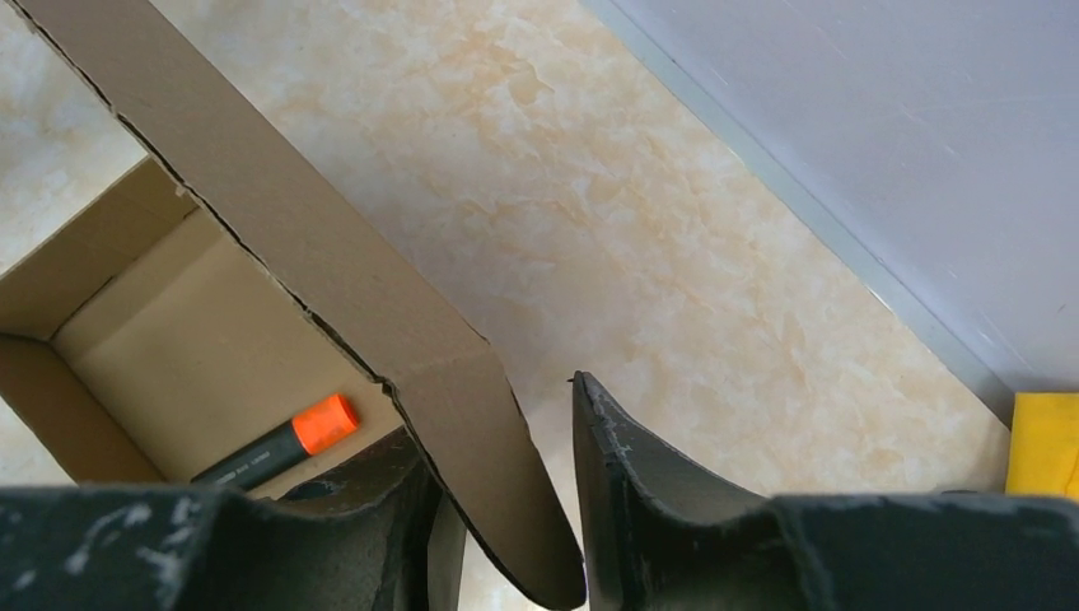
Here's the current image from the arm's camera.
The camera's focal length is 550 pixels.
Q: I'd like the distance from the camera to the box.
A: 14.7 in
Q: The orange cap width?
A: 1.4 in
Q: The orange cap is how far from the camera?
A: 13.4 in
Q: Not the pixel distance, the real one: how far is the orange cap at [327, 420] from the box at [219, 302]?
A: 4.7 in
